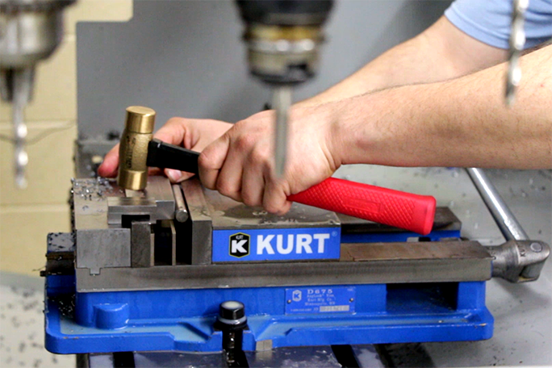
1. need width of the red rubber hammer grip
Reply in plain English.
Best guess: 3.0 centimetres.
2. the serial number plate vs the hammer, which is bigger irl
Reply in plain English.
The hammer is physically larger.
3. Figure out the length of the blue painted casting. Reply in plain English.
I'd guess 38.5 centimetres.
4. Looking at this photo, what's the depth of the serial number plate? Reply in plain English.
It's about 99.7 centimetres away.
5. how far is the red rubber hammer grip near (371, 203) from the blue painted casting near (268, 315) in real life
Reply in plain English.
Roughly 13.7 centimetres.
